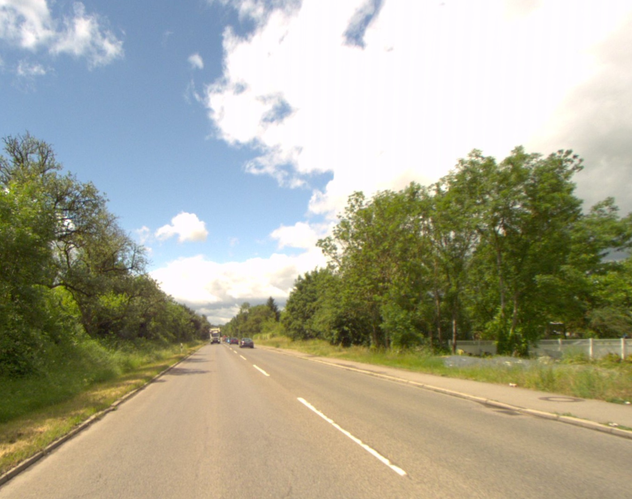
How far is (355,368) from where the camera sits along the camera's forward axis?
2175 centimetres

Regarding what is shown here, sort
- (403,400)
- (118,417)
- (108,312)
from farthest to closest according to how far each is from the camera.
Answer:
(108,312) → (403,400) → (118,417)

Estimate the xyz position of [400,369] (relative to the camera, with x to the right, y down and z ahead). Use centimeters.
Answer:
(377, 560, 2029)

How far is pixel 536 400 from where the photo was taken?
1118 cm

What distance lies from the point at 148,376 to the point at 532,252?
97.4 feet

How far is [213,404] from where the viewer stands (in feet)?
31.9

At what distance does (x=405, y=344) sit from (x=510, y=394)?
53.8ft

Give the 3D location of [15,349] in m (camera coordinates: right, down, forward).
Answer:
(-9.63, 2.99, 11.46)

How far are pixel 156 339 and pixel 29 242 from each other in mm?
34507

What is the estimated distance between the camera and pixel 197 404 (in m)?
9.37

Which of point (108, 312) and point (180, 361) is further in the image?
point (108, 312)

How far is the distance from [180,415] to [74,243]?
60.7 ft

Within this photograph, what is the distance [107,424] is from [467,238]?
36501mm

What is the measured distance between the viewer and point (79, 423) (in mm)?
6654

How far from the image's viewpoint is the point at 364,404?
412 inches

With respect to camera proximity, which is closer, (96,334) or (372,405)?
(372,405)

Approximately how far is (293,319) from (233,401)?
52.9 meters

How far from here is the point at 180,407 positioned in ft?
30.1

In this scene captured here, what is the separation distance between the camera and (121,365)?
17.3 metres

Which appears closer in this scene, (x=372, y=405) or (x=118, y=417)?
(x=118, y=417)

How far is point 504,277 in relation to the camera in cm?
3072

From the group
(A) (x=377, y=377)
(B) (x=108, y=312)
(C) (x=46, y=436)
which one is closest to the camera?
(C) (x=46, y=436)

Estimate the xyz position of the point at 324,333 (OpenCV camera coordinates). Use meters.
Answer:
(0.67, 8.60, 44.25)
